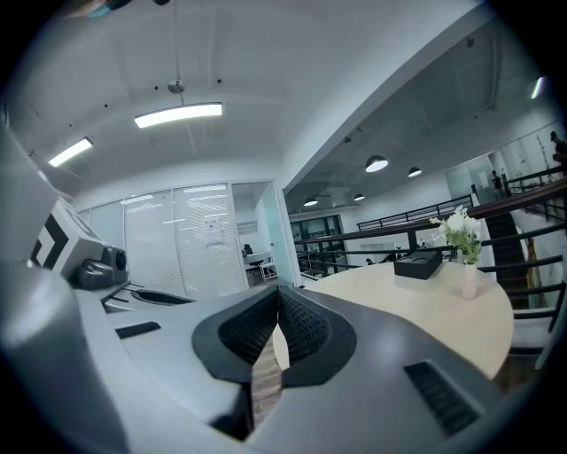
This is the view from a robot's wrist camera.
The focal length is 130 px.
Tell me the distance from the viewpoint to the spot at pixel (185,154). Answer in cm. ~216.0 centimeters
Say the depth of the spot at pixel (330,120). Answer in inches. ~51.6 inches
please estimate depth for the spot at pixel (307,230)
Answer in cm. ~640.2 centimeters
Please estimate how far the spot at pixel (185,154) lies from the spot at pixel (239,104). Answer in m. ~1.418 meters
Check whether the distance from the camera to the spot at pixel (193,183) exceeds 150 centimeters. Yes
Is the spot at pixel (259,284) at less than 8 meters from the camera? Yes
